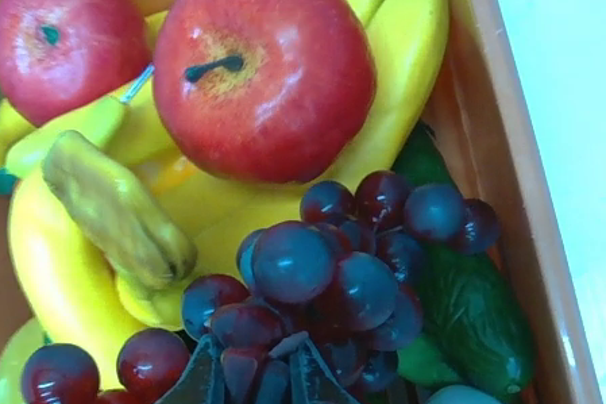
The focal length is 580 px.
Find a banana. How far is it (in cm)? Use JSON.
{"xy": [406, 30], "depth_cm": 21.3}
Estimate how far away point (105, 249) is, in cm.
18.4
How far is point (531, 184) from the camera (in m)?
0.161
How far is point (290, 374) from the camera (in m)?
0.117
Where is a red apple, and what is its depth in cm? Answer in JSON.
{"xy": [263, 60], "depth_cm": 17.5}
